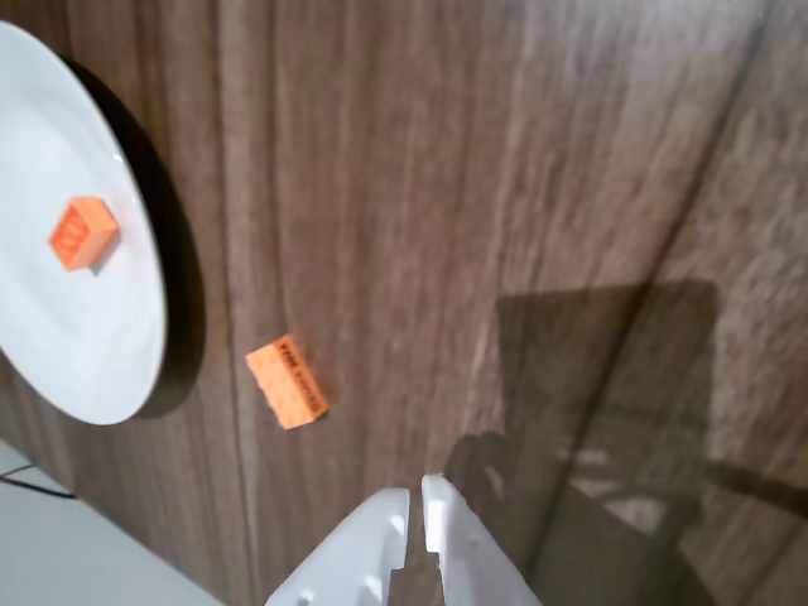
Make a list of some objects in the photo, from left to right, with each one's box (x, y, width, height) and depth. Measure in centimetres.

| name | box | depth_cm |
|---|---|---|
| white plate | [0, 23, 167, 401] | 24.5 |
| orange block | [49, 197, 70, 73] | 19.7 |
| orange block | [245, 335, 83, 94] | 17.3 |

